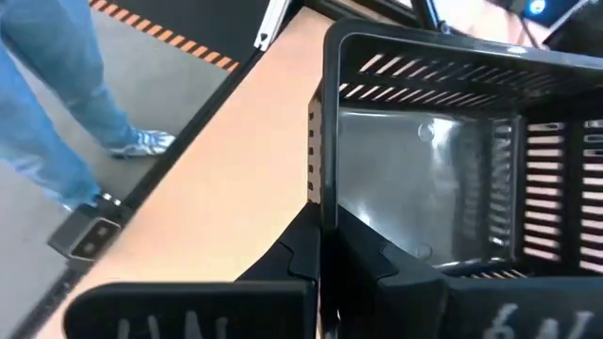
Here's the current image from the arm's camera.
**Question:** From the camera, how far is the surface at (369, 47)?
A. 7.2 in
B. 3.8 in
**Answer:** B

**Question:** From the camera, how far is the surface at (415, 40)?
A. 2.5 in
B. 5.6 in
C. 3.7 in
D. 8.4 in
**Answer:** C

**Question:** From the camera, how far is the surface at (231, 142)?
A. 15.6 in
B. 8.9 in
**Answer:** A

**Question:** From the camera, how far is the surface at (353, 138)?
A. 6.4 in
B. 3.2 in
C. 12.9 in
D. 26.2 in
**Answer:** A

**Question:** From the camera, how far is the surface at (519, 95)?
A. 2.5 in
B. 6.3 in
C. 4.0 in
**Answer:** B

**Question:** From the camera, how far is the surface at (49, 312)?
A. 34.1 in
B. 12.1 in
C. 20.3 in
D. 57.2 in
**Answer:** B

